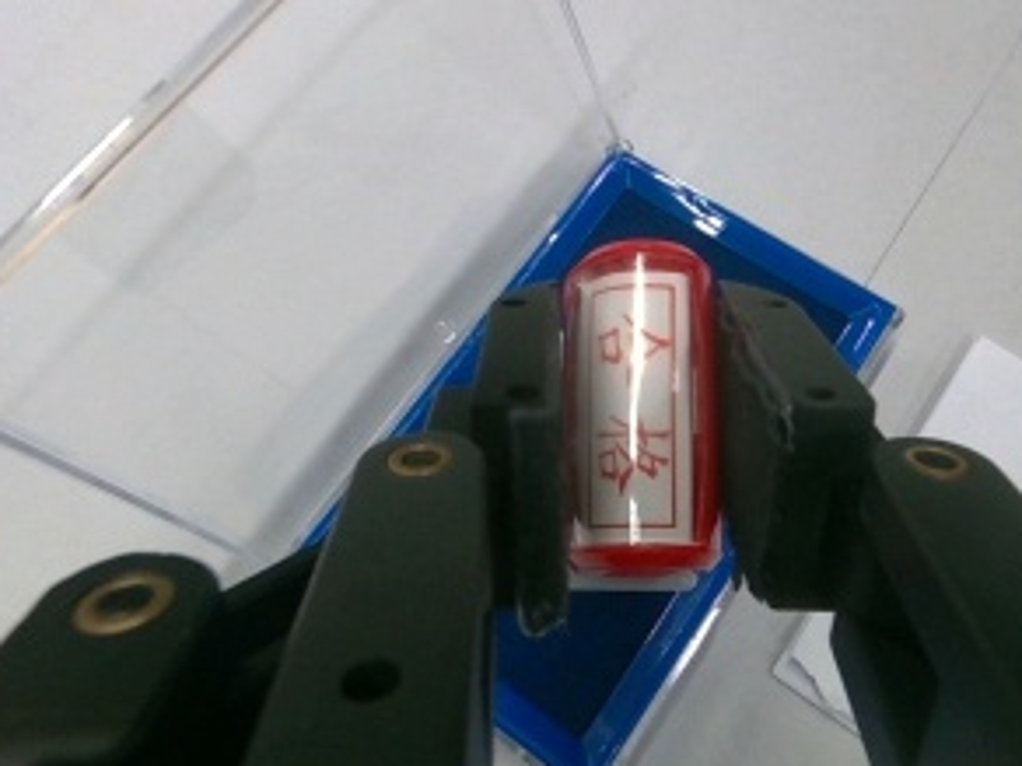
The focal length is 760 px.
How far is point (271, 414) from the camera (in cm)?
19.5
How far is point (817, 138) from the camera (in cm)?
21.7
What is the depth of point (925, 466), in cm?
8.0
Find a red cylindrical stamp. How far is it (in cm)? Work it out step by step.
Pixel: (638, 288)
Opposite edges: (636, 243), (647, 575)
Apparent size = √((647 - 636)² + (575 - 243)²) = 332 px
Physical size ≈ 4.6 cm
Distance = focal length · physical size / apparent size = 760 · 4.6 / 332 = 10.5 cm
